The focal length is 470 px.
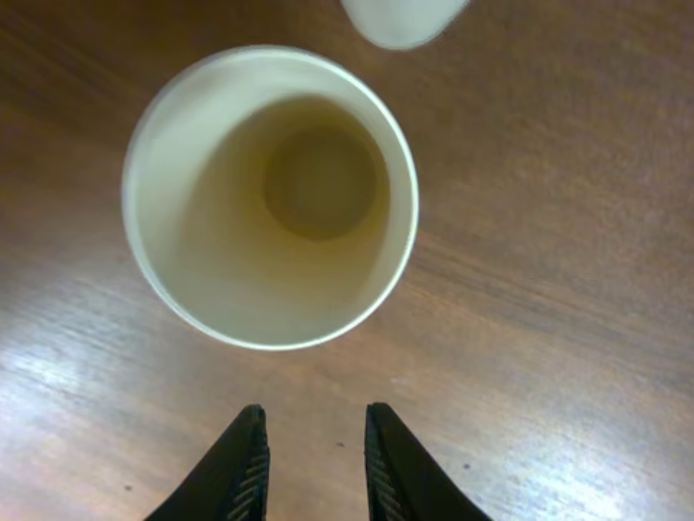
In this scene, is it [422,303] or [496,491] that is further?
[496,491]

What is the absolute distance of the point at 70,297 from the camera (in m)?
0.34

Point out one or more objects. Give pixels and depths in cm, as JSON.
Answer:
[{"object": "cup", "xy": [272, 196], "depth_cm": 30.5}]

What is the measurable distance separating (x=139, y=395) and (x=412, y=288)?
222mm

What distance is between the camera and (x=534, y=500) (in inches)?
13.50

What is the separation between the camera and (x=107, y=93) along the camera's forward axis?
30.4cm

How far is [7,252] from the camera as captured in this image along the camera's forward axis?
0.33 meters

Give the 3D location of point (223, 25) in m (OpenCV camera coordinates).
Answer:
(-0.078, -0.148, 0.290)

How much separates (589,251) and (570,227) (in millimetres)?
19

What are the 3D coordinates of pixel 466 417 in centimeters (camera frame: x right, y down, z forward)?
(8.3, 11.0, 33.3)

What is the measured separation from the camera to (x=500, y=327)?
1.043 feet

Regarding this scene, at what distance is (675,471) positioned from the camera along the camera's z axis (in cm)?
33.0

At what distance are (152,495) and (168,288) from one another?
0.30 m

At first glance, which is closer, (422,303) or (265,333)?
(265,333)

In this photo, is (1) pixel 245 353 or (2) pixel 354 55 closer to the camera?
(2) pixel 354 55

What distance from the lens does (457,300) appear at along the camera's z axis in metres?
0.32

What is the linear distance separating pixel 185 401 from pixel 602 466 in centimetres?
30.1

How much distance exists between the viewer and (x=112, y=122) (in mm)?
308
